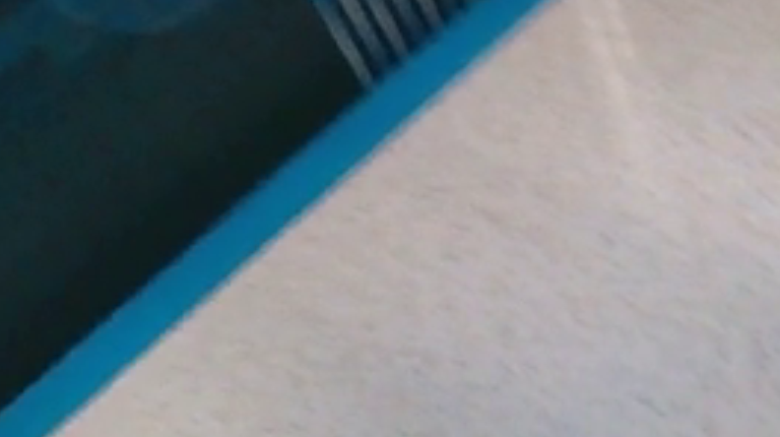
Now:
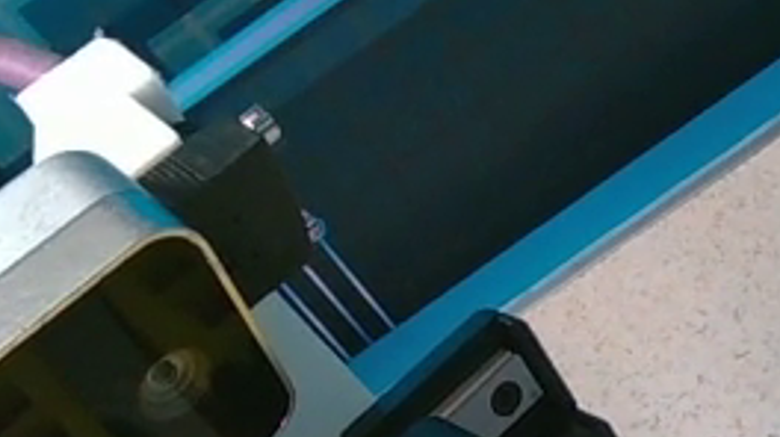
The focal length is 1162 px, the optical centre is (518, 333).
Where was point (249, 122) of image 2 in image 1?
moved
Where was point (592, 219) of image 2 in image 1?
[96, 356]
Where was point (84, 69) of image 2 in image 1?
out of view
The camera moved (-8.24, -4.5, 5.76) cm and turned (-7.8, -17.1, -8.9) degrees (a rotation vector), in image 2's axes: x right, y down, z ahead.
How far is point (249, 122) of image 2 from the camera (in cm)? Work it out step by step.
Same point in image 1: it moved, so can't triangulate
Estimated depth ≈ 14.6 cm
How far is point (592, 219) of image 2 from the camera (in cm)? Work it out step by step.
Same point in image 1: (96, 356)
Lens distortion: small
Corrected for the turn = (96, 356) rotated by (7.8, 17.1, 8.9) degrees = (470, 164)
Shift in x = 470 − 592 = -122 px
Pixels from centre = 470 − 518 = -48 px
Depth = (focal length × move right − pixels from centre × move ahead) ÷ shift = (1162 × (-8.24) − (-48) × 5.76) ÷ (-122) = (-9574.88 − (-276.48)) ÷ (-122) = -9298.4 ÷ (-122) = 76.2 cm
